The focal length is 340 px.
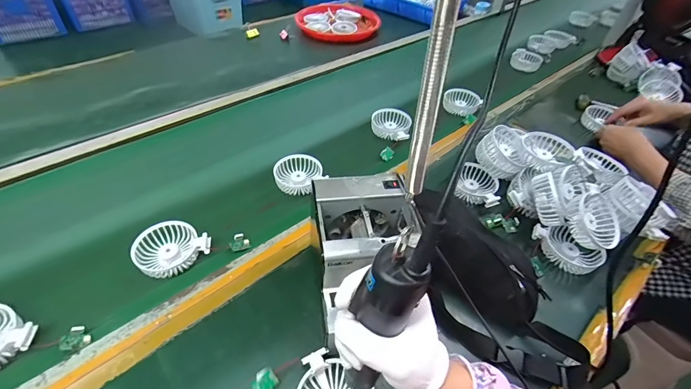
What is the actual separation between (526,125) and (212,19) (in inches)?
83.47

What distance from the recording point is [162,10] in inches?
93.28

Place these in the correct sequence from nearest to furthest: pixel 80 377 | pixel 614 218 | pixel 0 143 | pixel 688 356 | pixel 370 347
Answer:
pixel 370 347 < pixel 80 377 < pixel 614 218 < pixel 0 143 < pixel 688 356

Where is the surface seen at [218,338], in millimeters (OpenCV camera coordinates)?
(-163, 184, 439)

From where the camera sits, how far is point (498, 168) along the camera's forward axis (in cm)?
61.1

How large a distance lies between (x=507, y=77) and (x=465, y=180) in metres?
0.494

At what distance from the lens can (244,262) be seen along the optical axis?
52.4 cm

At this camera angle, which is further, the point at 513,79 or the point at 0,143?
the point at 513,79

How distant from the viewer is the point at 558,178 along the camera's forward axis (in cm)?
54.3

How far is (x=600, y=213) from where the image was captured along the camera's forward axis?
1.820ft

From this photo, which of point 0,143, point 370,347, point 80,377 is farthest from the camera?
point 0,143

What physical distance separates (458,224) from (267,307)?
29.0cm

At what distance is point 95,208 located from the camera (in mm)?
685

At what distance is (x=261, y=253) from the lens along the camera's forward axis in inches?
21.09

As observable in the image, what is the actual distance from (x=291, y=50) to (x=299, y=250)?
2.454 feet

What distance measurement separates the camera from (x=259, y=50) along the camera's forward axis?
3.501 feet

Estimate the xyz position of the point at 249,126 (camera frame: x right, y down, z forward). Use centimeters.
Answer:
(-21.4, -15.2, 76.8)

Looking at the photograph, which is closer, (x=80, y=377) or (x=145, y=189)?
(x=80, y=377)

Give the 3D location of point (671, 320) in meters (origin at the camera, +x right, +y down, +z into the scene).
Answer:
(0.687, 0.265, 0.725)

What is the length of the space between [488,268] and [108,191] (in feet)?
2.361

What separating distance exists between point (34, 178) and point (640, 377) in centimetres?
139.6

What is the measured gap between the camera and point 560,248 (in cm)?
57.1

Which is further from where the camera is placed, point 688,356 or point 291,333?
point 688,356
